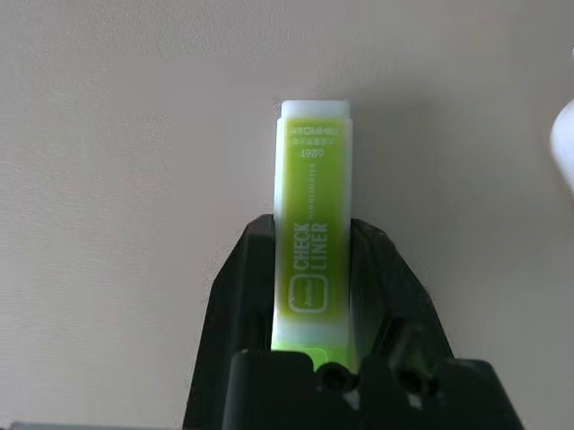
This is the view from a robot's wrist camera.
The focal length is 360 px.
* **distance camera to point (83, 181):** 13 cm
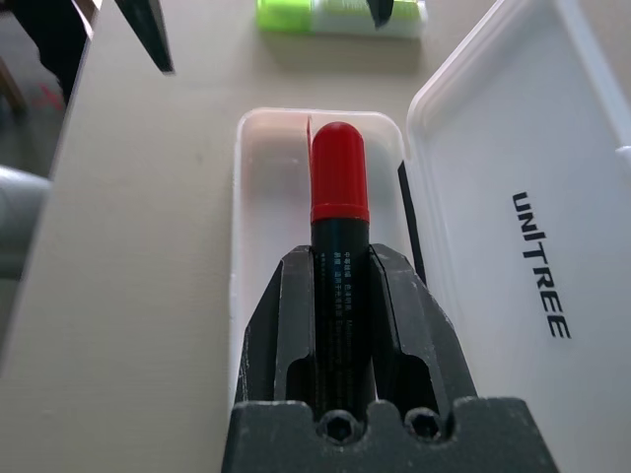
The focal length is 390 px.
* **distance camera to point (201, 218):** 20 cm
